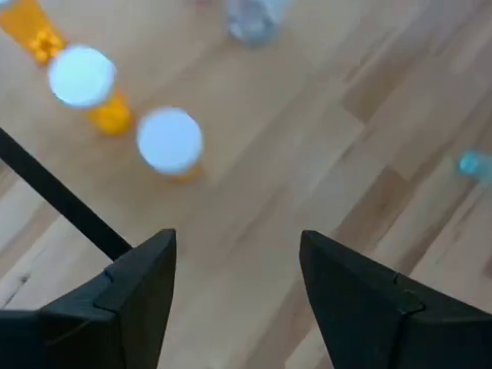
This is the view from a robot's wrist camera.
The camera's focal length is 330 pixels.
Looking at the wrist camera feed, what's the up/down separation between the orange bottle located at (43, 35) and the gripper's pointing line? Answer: The orange bottle located at (43, 35) is 7.2 cm up.
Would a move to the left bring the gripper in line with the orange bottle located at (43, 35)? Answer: Yes
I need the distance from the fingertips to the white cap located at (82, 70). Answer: Something like 10.1 cm.
